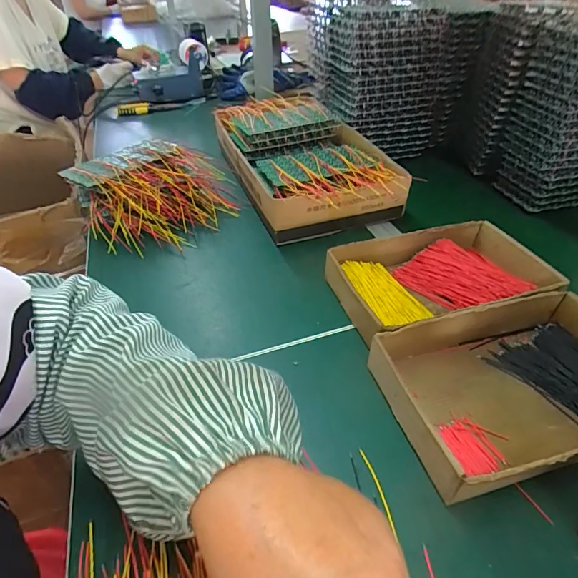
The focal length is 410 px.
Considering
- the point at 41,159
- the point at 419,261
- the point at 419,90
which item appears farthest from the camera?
the point at 41,159

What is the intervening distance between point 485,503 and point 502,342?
0.18 m

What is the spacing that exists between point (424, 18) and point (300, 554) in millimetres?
781

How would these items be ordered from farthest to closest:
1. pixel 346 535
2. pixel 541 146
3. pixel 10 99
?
1. pixel 10 99
2. pixel 541 146
3. pixel 346 535

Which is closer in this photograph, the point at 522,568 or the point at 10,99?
the point at 522,568

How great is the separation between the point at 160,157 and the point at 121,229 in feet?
0.48

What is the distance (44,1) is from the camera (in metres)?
1.33

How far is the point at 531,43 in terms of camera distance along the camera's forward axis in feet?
2.02

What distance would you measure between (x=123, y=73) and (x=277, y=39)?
0.49 m

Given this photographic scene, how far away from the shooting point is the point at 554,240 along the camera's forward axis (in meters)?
0.69

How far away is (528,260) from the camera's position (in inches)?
18.92

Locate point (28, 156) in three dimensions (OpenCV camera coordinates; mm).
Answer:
(-630, -321, 997)

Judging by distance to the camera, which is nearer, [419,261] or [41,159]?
[419,261]

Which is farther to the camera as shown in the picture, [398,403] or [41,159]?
[41,159]

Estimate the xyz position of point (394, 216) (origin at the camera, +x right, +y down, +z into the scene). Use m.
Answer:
(0.161, -0.111, 0.631)

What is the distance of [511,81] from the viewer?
66.5cm

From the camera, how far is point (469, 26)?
757 mm

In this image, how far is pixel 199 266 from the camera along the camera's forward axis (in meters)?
0.56

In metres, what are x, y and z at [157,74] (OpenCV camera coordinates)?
(-0.371, -0.602, 1.159)

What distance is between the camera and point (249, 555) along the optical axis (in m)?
0.15

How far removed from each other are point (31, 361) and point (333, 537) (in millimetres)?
198

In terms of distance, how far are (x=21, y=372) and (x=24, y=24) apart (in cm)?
139.5

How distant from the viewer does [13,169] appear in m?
1.02
